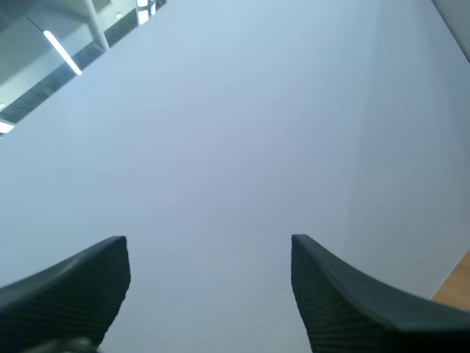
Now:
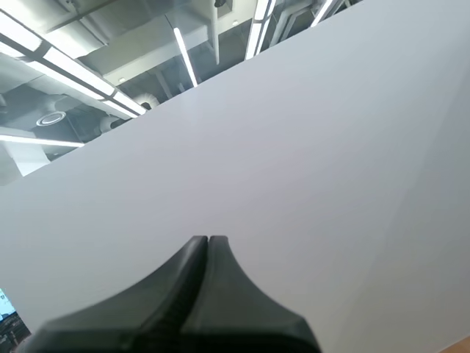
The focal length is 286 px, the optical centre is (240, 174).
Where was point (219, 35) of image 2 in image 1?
[105, 32]
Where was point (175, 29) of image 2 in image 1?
[46, 33]
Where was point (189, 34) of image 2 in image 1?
[68, 37]
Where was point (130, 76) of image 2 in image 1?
[11, 100]
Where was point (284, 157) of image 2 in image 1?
[213, 152]
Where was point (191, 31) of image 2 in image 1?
[69, 34]
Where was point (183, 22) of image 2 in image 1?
[57, 25]
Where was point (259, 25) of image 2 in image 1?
[145, 12]
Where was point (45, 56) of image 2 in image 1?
out of view
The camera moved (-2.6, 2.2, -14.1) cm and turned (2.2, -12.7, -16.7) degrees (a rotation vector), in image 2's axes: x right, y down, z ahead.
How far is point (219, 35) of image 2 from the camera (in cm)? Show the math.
Same point in image 1: (105, 32)
Lens distortion: small
Without the rotation = (105, 32) rotated by (-2.2, 12.7, 16.7) degrees = (217, 32)
Shift in y = 32 - 35 = -3 px, too small to triangulate
Estimated depth ≈ 418.0 cm
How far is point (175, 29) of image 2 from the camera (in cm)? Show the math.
Same point in image 1: (46, 33)
Lens distortion: small
Without the rotation = (46, 33) rotated by (-2.2, 12.7, 16.7) degrees = (169, 24)
Shift in x = 169 - 175 = -6 px, too small to triangulate
Estimated depth ≈ 276.8 cm
